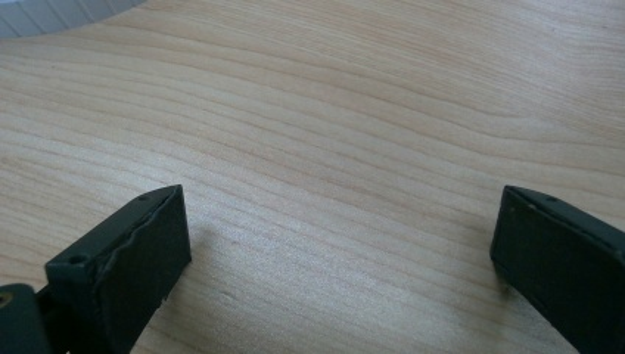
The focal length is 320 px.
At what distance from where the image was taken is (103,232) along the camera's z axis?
0.061 m

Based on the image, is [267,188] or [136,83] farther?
[136,83]

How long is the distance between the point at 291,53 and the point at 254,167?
5.5 centimetres

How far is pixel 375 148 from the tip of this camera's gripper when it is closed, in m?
0.021

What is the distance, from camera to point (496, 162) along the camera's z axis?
0.359ft

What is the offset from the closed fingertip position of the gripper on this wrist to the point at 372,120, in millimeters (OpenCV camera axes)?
(13, -27, 5)

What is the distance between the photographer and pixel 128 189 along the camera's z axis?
10.6 centimetres

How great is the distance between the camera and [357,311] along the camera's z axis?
89 millimetres

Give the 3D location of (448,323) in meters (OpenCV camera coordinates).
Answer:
(0.037, 0.040, 0.087)

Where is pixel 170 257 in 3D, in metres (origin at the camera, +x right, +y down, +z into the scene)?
(-0.033, 0.019, 0.075)

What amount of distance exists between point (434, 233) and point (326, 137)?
48 mm

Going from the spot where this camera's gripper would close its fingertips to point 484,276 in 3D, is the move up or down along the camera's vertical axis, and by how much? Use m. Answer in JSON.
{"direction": "down", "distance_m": 0.023}

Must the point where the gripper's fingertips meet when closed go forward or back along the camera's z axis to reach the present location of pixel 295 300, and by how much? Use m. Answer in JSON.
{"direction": "back", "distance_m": 0.022}

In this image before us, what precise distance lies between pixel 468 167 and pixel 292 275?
0.225 ft

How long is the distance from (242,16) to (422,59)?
0.267 feet

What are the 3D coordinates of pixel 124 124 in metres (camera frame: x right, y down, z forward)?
(-0.069, -0.019, 0.117)

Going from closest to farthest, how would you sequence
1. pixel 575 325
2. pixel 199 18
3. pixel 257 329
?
pixel 575 325
pixel 257 329
pixel 199 18

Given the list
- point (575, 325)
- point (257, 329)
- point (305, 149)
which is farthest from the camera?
point (305, 149)

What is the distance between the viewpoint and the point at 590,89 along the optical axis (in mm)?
124

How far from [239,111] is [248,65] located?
2.3cm

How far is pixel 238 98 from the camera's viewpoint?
12.3 centimetres

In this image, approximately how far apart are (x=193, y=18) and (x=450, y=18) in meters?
0.115

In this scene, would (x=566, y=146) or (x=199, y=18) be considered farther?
(x=199, y=18)

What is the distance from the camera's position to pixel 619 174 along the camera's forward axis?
0.107m

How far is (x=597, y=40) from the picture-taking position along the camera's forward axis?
136mm

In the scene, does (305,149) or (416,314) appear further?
(305,149)

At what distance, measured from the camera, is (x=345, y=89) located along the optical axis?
124 mm
